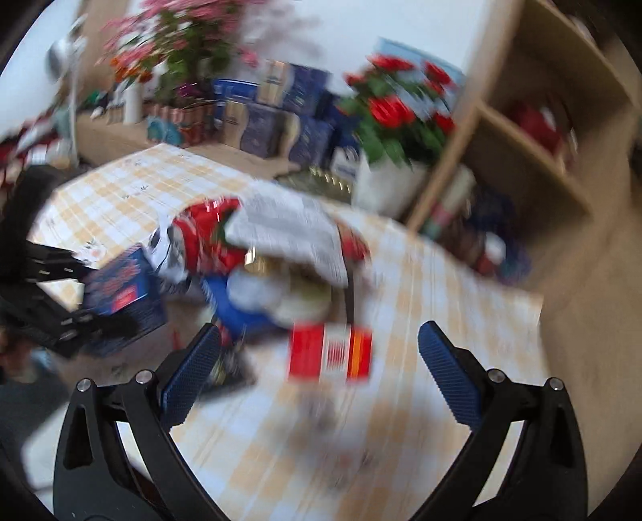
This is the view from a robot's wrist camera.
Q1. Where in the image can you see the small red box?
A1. (329, 353)

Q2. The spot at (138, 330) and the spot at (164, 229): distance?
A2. Approx. 0.139 m.

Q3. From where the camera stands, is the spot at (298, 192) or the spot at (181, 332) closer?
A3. The spot at (181, 332).

